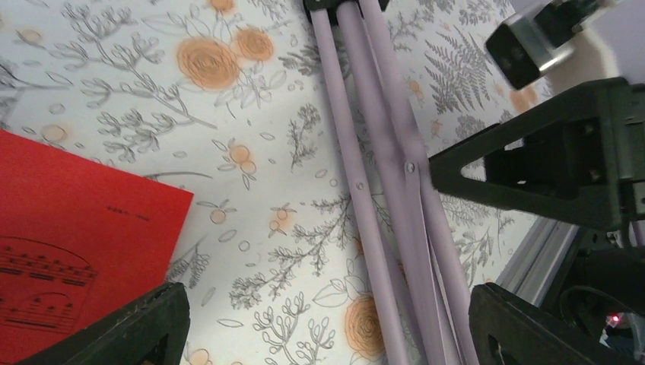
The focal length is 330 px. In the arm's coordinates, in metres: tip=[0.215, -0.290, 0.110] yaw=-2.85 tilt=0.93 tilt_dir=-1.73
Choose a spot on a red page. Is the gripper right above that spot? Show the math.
Red page: at (93, 218)
Where the gripper would land: (234, 304)
Gap right in the picture ≈ -0.072 m
Gap up in the picture ≈ 0.037 m
Picture right, in the arm's axes = (cos(yaw), sin(yaw)) = (cos(-2.85), sin(-2.85)) = (-0.958, -0.287)
Picture up, in the arm's axes = (-sin(yaw), cos(yaw)) = (0.287, -0.958)
Move = gap right × picture right + gap up × picture up = -0.072 × (-0.958, -0.287) + 0.037 × (0.287, -0.958) = (0.080, -0.015) m
Target = tip + move = (0.215, -0.290) + (0.080, -0.015) = (0.295, -0.305) m
Length of the move = √(0.080² + (-0.015)²) = 0.081 m
Lined up (within 0.02 m)? 0.081 ≥ 0.02, so no
